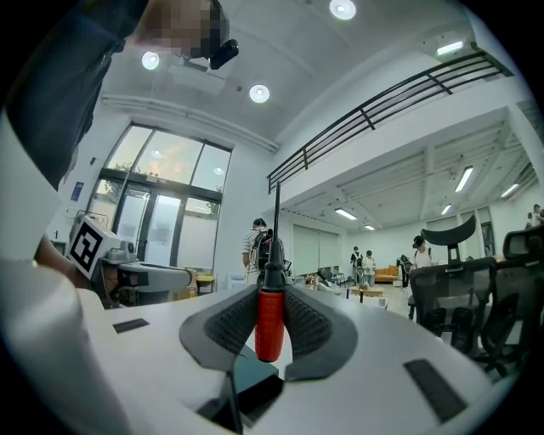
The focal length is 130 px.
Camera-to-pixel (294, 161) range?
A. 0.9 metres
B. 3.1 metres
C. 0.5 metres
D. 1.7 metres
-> B.
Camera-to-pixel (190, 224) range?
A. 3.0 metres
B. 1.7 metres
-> A.
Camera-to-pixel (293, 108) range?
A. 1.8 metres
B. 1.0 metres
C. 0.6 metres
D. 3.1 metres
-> D.
